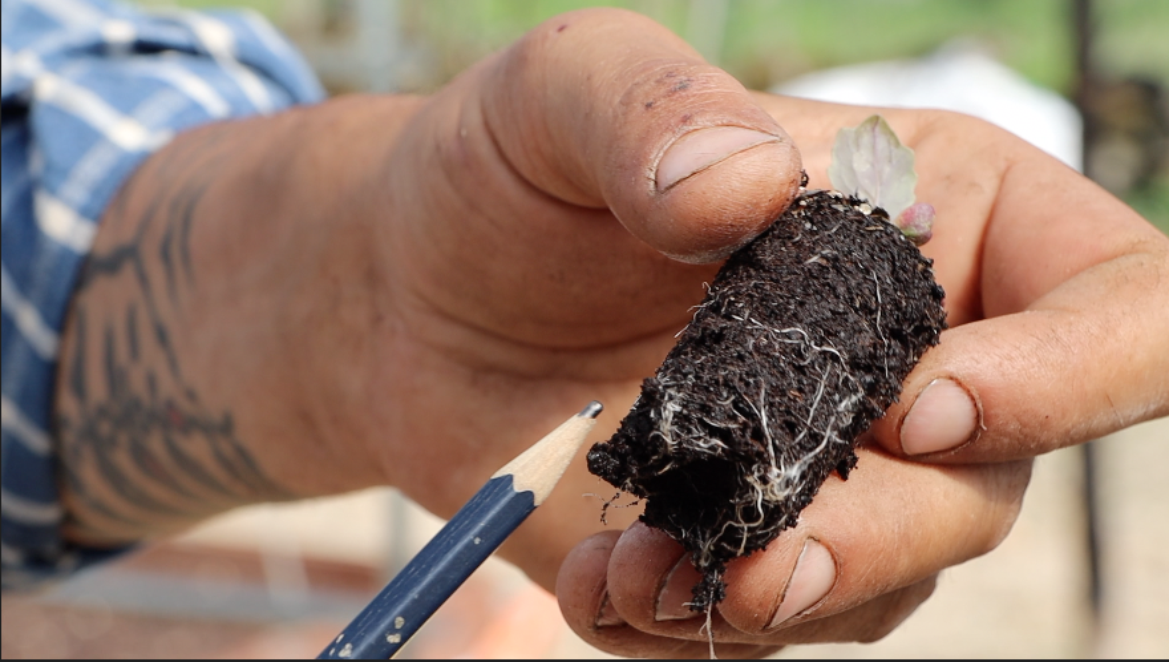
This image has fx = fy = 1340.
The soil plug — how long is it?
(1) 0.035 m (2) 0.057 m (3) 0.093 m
2
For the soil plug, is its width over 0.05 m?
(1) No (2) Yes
1
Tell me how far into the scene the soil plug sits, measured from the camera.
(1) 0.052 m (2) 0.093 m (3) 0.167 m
3
